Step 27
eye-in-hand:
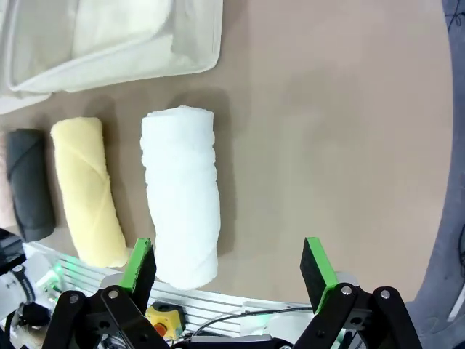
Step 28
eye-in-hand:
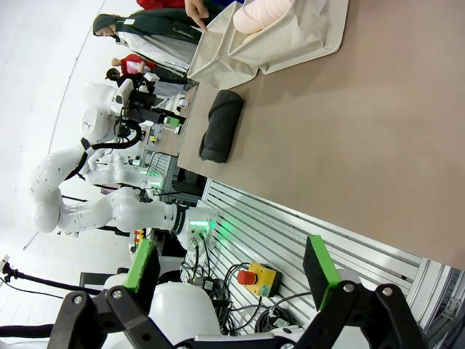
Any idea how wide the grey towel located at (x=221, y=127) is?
7.8 cm.
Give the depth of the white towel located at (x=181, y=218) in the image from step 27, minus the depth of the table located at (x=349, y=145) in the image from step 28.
-11.5 cm.
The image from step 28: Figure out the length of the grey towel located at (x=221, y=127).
20.9 cm.
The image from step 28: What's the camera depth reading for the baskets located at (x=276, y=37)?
46.5 cm.
